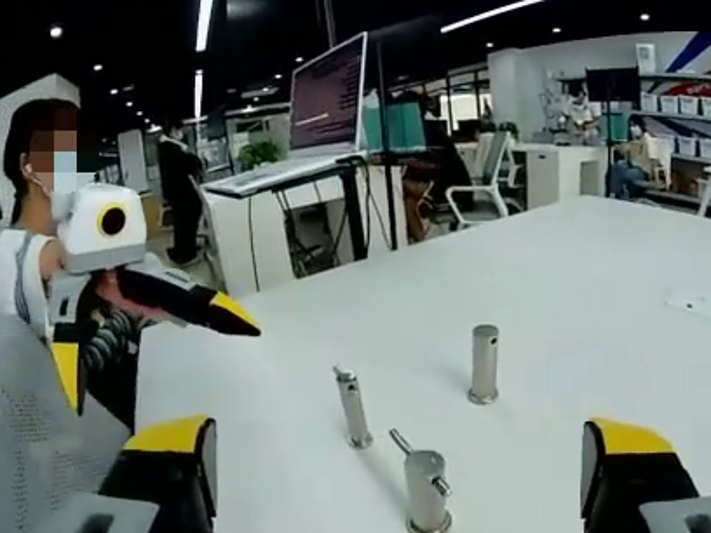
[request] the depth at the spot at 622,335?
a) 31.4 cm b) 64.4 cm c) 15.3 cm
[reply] a)
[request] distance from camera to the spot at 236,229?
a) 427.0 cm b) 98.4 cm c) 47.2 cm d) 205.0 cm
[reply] d)
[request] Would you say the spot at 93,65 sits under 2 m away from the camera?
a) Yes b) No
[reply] b)
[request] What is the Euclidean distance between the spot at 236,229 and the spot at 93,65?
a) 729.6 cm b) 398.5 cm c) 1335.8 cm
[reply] b)
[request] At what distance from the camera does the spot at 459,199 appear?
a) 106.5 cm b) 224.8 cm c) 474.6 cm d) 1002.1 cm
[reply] b)
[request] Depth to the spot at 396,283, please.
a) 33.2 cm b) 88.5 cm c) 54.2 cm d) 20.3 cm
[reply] c)
